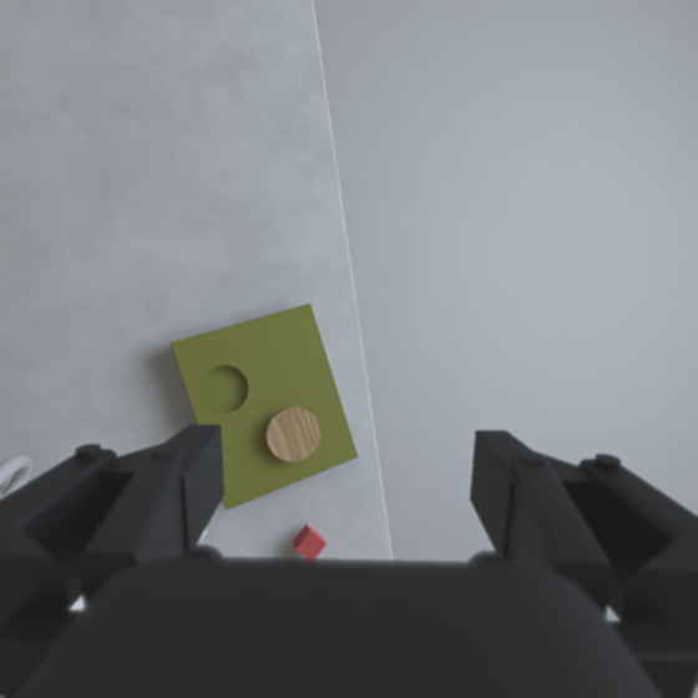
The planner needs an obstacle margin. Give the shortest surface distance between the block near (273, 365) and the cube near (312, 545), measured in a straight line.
About 4.7 centimetres.
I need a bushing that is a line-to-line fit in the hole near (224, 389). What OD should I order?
About 4.0 centimetres.
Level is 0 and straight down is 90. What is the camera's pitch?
About 73 deg.
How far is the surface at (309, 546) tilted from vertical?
About 89 deg.
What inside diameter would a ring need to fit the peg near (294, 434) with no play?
About 4.6 centimetres.
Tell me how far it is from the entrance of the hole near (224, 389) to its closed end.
About 0.7 centimetres.
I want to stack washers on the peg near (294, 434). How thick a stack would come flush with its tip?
About 0.9 centimetres.
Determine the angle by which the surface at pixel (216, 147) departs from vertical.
About 90 deg.
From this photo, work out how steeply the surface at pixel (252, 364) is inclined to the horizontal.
About 0 deg.
